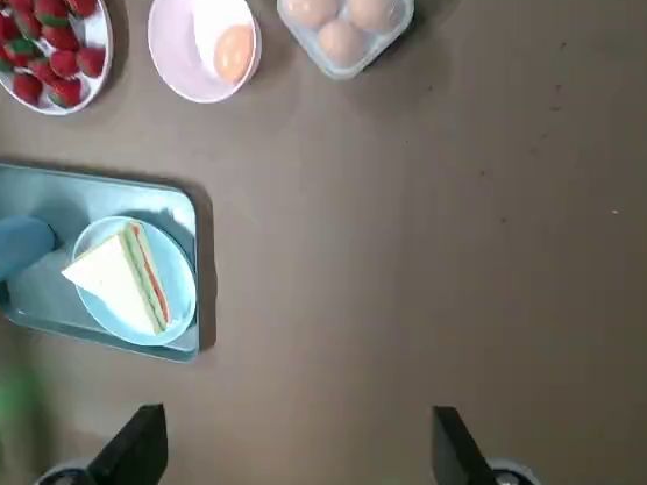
Query: What's the distance from my viewpoint to the sandwich at (128, 278)? Don't use digits.
Result: Fifty-four centimetres
Query: What's the distance from my viewpoint to the spot at pixel (243, 188)? Don't use digits.
Result: Fifty-four centimetres
Query: What's the distance from my viewpoint to the spot at pixel (463, 104)? Don't use digits.
Result: Forty-five centimetres
Query: What's the distance from my viewpoint to the spot at pixel (341, 228)? Don't use digits.
Result: Fifty-two centimetres
Query: What's the distance from my viewpoint to the spot at pixel (646, 1)? Don't use digits.
Result: Thirty-nine centimetres
Query: What's the distance from my viewpoint to the spot at pixel (638, 173)? Don't use digits.
Result: Forty-three centimetres
